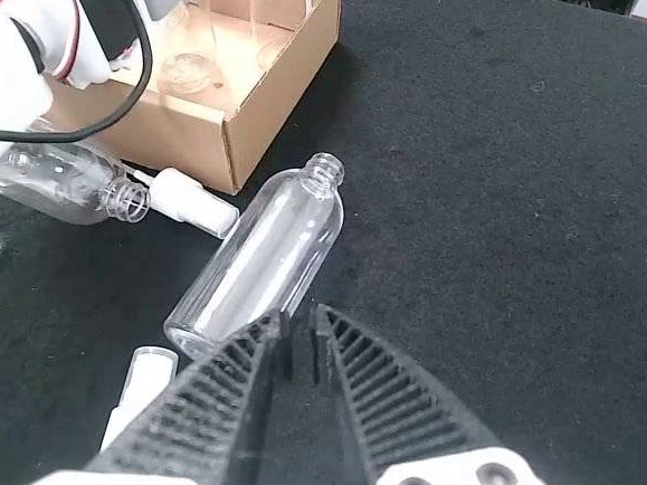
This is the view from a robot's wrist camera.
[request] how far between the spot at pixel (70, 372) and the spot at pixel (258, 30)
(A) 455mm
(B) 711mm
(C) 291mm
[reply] (C) 291mm
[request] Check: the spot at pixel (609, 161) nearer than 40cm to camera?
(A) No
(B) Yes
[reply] (B) Yes
